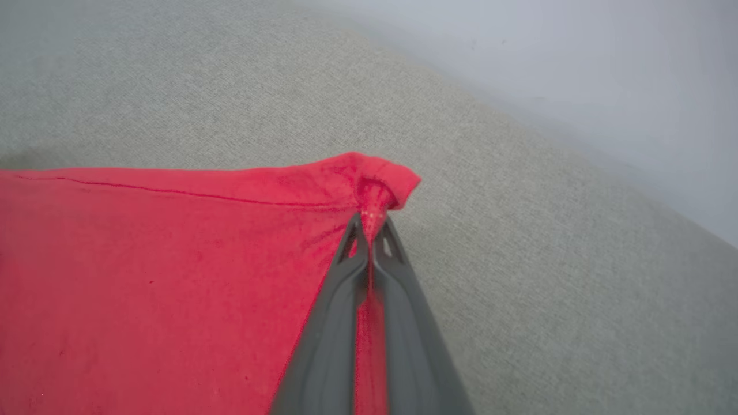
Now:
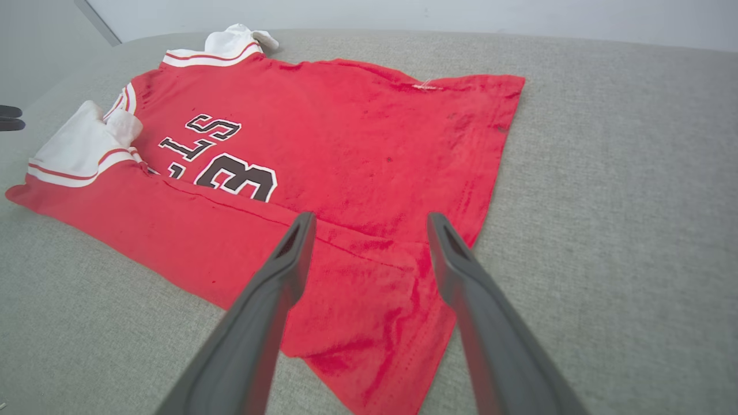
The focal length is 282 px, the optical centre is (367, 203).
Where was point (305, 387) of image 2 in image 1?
out of view
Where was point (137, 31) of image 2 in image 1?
out of view
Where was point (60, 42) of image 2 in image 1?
out of view
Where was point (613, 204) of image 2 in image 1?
out of view
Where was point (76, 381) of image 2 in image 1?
out of view
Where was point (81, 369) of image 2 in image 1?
out of view
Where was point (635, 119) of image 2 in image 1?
[611, 329]
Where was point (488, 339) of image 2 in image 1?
on the gripper
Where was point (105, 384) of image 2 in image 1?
out of view
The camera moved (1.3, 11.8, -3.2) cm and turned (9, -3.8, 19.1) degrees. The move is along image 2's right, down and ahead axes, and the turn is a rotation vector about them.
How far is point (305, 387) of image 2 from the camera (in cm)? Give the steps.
Match in image 1: out of view, so can't triangulate
Depth by eye ≈ 14.7 cm
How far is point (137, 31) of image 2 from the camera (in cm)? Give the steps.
Match in image 1: out of view, so can't triangulate
Depth by eye ≈ 80.9 cm
